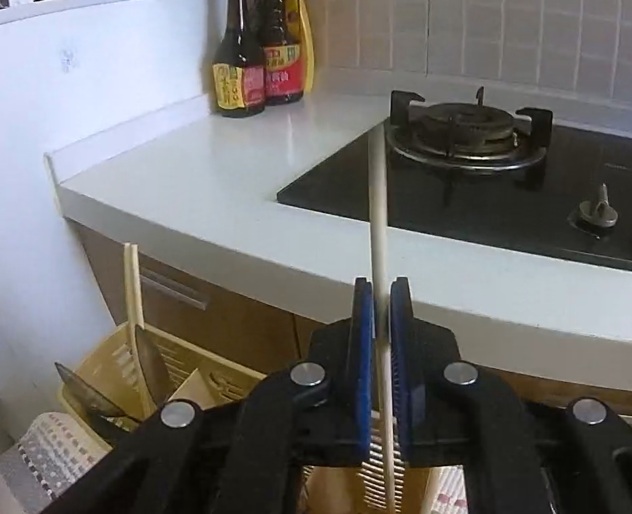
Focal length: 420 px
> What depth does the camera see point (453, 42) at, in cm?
68.8 cm
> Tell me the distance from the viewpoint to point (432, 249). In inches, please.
13.0 in
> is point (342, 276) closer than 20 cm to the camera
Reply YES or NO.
NO
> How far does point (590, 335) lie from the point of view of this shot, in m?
0.227 m
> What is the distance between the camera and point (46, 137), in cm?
48.1 cm
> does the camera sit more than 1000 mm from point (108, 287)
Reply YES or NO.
NO
